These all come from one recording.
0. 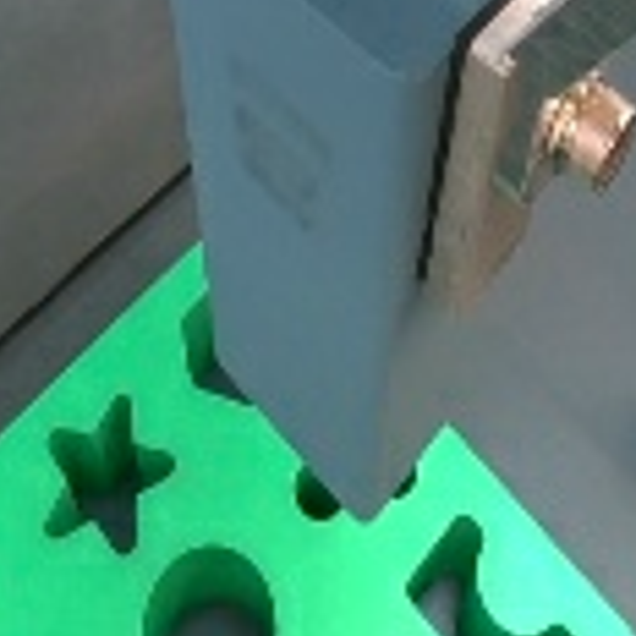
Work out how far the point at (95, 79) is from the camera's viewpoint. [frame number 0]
Estimated at 0.445 m.

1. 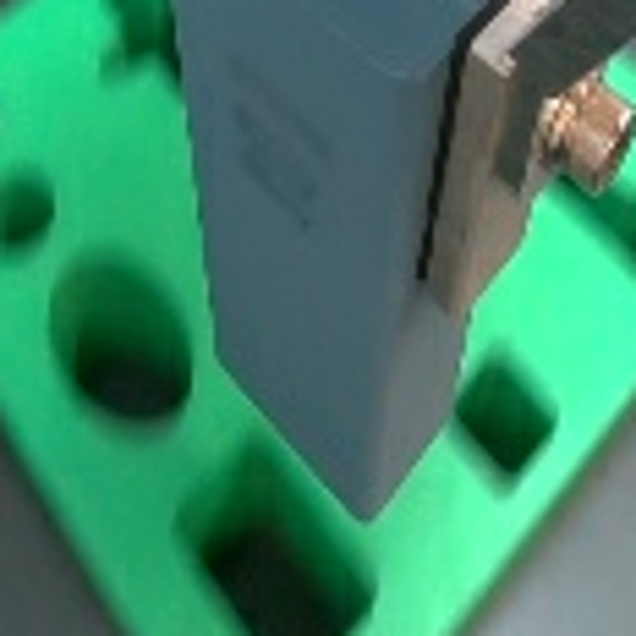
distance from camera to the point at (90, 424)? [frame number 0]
Somewhere near 0.369 m.

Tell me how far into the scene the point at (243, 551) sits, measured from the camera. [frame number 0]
Looks like 0.348 m.

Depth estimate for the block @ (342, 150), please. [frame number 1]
Roughly 0.121 m from the viewpoint.

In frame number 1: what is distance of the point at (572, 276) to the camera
Somewhere near 0.280 m.

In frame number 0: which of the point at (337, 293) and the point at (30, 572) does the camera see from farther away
The point at (30, 572) is the farther one.

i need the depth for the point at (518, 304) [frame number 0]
Estimated at 0.461 m.

